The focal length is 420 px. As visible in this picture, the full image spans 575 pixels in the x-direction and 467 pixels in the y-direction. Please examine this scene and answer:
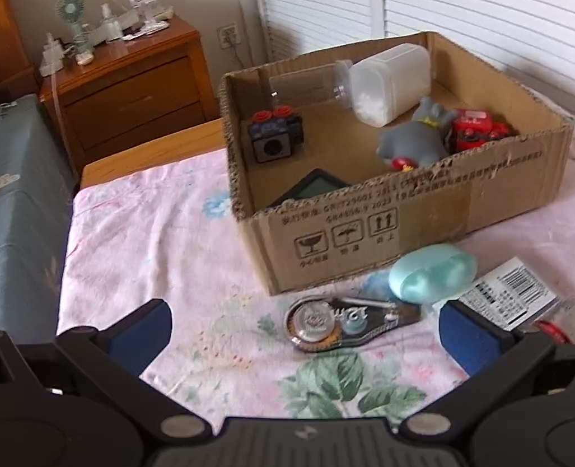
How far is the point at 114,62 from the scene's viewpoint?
974mm

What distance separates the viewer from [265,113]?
393 mm

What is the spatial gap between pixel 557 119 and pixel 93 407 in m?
0.333

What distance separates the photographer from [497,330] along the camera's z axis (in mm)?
103

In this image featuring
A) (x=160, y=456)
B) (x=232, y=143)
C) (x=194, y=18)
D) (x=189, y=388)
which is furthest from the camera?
(x=194, y=18)

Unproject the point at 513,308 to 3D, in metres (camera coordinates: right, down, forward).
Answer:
(0.144, 0.050, 0.238)

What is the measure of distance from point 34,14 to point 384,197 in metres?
1.388

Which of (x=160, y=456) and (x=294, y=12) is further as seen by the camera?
(x=294, y=12)

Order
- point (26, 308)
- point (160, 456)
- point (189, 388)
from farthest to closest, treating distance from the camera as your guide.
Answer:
point (26, 308), point (189, 388), point (160, 456)

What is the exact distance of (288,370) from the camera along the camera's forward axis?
0.251 metres

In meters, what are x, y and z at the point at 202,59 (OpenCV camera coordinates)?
(-0.246, -0.490, 1.093)

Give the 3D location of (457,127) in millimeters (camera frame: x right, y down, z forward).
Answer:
(144, -88, 326)

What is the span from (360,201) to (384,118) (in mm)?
174

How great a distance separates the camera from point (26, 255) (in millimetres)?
577

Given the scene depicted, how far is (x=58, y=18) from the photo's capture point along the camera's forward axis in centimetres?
109.8

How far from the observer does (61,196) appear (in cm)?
89.2

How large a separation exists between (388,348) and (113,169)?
1.216 ft

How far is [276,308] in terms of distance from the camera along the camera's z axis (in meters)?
0.287

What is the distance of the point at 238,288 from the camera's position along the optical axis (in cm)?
30.8

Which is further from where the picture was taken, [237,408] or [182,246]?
[182,246]

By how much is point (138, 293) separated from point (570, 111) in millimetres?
611

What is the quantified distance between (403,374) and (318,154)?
21.5 centimetres

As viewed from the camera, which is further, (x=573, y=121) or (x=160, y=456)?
(x=573, y=121)
